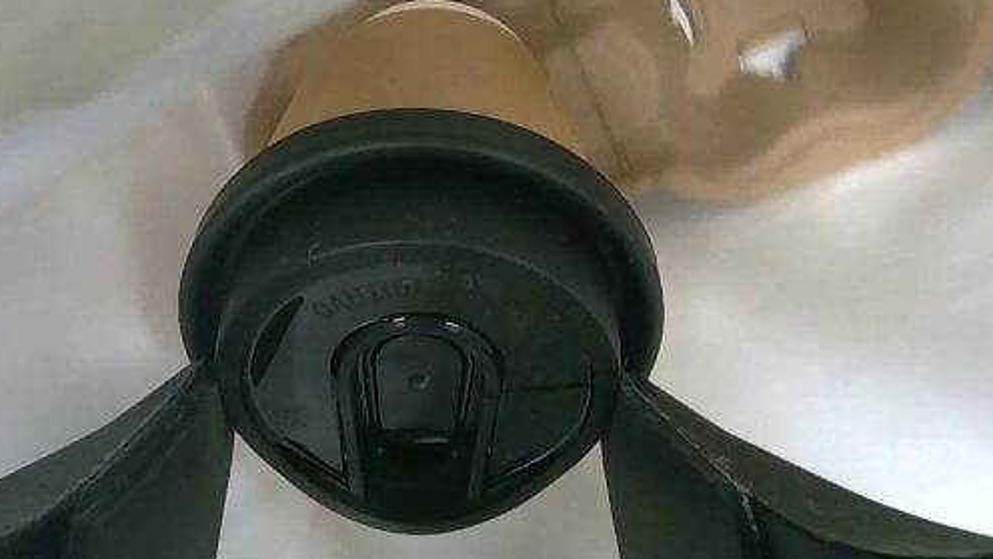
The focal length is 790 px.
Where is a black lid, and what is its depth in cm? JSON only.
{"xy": [423, 291], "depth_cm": 12.5}
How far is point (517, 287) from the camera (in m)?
0.123
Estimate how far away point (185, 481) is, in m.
0.111
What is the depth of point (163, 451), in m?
0.103
